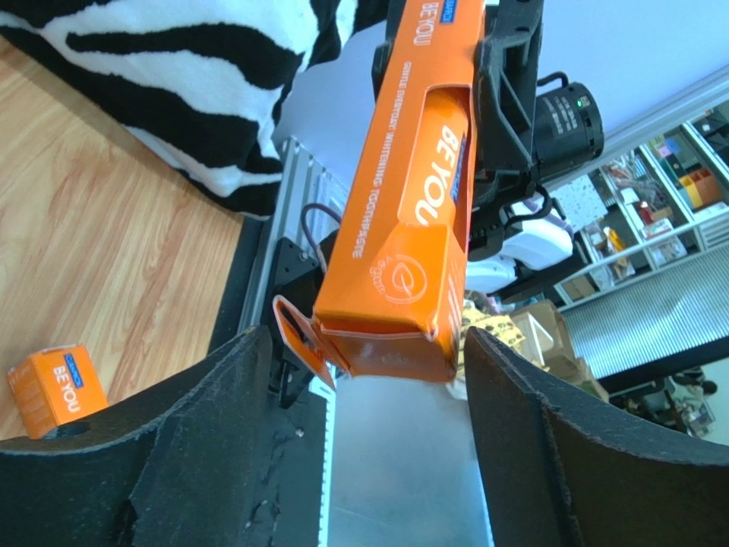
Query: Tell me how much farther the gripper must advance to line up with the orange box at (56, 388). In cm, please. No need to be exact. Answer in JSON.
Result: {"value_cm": 5}
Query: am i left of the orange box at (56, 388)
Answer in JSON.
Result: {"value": false}
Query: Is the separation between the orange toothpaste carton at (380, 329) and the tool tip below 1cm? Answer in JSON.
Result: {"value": false}
